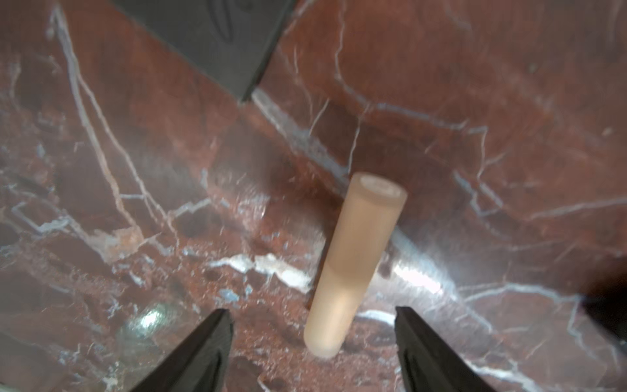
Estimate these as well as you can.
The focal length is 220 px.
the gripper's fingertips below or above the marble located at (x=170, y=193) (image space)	Below
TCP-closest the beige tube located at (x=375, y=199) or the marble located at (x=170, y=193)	The beige tube
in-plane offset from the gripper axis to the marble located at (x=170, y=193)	67 mm left, 41 mm up
